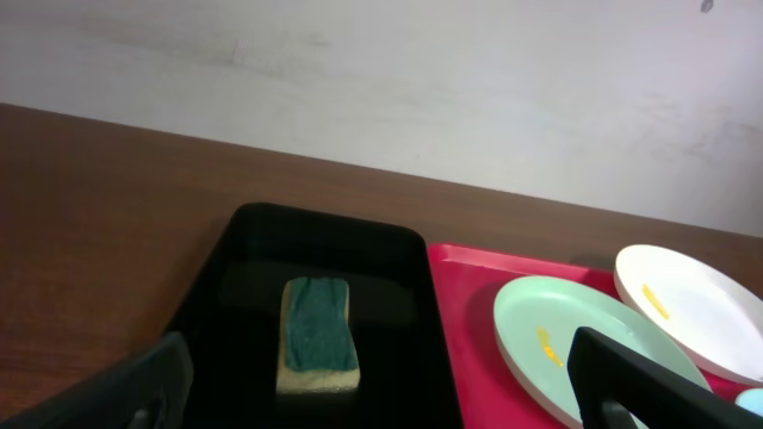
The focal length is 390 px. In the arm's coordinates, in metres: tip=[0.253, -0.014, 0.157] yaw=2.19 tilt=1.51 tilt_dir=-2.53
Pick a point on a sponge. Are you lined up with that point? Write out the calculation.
Sponge: at (318, 334)
Spot straight below the gripper: below the image
Gap right in the image ≈ -0.015 m
Gap up in the image ≈ 0.131 m
Image right, in the arm's axes = (cos(yaw), sin(yaw)) = (cos(2.19), sin(2.19)) = (-0.580, 0.814)
Image up, in the arm's axes = (-sin(yaw), cos(yaw)) = (-0.814, -0.580)
Move = gap right · image right + gap up · image up = -0.015 · (-0.580, 0.814) + 0.131 · (-0.814, -0.580) = (-0.098, -0.088) m
New position = tip + move = (0.253, -0.014) + (-0.098, -0.088) = (0.155, -0.102) m
Distance to move = √((-0.098)² + (-0.088)²) = 0.132 m
Lined up (within 0.02 m)? 0.132 ≥ 0.02, so no
